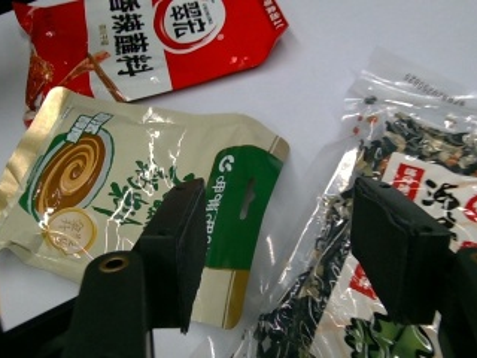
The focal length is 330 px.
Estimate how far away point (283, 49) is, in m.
0.257
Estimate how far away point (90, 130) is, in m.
0.217
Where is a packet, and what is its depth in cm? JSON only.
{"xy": [124, 51], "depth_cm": 26.3}
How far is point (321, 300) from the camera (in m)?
0.150
